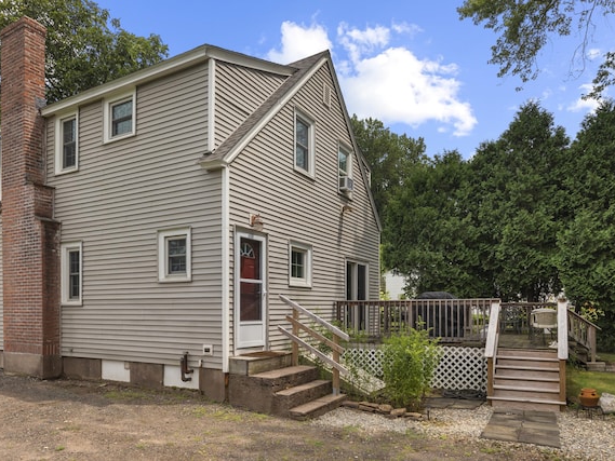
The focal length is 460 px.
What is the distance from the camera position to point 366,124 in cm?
3890

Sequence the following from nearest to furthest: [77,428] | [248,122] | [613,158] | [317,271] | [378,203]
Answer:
[77,428]
[248,122]
[317,271]
[613,158]
[378,203]

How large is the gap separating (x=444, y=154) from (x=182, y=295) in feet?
41.3

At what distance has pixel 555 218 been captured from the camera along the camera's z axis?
15.1 meters

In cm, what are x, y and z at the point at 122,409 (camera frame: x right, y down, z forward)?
(-295, 286, 731)

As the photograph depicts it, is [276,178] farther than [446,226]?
No

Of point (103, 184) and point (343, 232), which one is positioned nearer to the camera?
point (103, 184)

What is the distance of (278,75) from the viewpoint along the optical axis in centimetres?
1073

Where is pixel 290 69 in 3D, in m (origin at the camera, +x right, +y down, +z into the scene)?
(-0.42, -3.85, 11.08)

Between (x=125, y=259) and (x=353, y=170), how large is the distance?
24.5ft

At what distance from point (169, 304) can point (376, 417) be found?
4.18m

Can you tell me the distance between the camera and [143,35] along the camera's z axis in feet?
75.3

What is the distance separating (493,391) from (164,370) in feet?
19.9

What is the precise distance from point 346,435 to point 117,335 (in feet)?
17.5

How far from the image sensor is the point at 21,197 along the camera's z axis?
409 inches

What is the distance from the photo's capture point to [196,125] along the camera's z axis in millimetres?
8526

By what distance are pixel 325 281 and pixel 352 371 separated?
143 inches

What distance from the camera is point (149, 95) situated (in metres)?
9.25

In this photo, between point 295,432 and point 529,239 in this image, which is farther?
point 529,239

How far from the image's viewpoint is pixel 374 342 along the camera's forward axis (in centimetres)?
1020

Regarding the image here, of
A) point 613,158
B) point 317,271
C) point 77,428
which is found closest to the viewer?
point 77,428

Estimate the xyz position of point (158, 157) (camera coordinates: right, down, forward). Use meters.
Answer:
(-2.92, -1.44, 9.01)

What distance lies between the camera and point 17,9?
18907 millimetres
